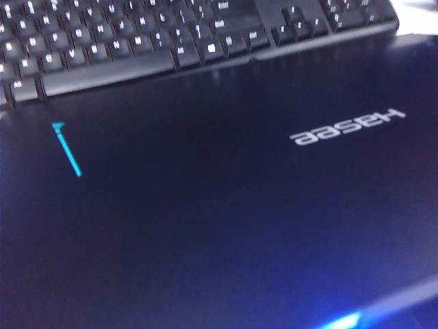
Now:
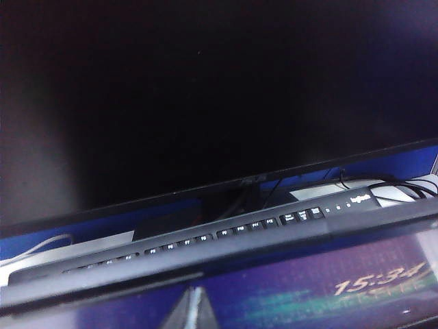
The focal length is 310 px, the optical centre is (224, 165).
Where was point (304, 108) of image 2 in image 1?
out of view
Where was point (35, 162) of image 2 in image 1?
out of view
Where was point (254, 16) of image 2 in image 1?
out of view
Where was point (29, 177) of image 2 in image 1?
out of view
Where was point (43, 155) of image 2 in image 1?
out of view
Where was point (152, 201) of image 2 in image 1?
out of view
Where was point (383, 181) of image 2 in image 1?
out of view
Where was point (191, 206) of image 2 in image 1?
out of view
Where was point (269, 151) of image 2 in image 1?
out of view
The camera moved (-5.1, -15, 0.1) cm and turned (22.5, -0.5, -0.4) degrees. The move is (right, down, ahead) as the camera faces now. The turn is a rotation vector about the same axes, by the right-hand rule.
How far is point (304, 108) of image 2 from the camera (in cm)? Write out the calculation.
In image 1: out of view, so can't triangulate
Depth: about 29.1 cm
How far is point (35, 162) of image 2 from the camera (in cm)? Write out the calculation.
In image 1: out of view, so can't triangulate
Depth: about 23.8 cm
